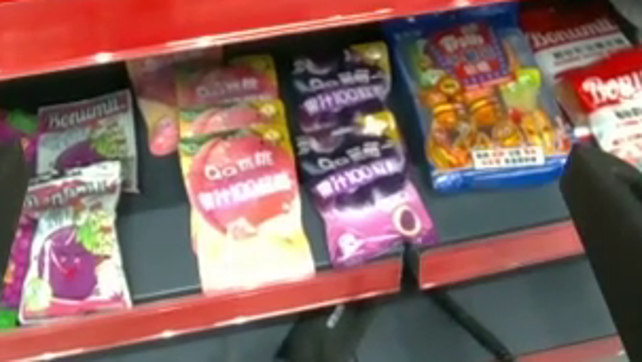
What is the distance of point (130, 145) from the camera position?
722 millimetres

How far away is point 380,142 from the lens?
0.745 meters

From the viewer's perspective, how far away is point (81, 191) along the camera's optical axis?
0.669 meters

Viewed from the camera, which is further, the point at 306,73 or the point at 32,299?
the point at 306,73

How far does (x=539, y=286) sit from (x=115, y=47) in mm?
950

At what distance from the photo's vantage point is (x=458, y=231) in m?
0.716

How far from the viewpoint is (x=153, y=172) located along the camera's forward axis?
716 mm

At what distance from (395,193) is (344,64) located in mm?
173

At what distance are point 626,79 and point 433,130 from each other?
224mm

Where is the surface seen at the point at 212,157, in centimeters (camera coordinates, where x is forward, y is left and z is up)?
(69.1, 11.1, 2.2)

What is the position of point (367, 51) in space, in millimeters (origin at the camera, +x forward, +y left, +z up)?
(798, -50, 146)

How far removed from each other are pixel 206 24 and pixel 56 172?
1.377 ft

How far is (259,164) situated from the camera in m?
0.694

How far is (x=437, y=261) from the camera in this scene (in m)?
0.716

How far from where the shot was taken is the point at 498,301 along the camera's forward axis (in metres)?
1.121

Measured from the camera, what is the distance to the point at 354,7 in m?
0.352

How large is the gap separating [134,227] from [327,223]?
0.194 metres

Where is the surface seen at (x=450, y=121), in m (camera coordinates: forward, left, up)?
(0.743, -0.132, 0.061)
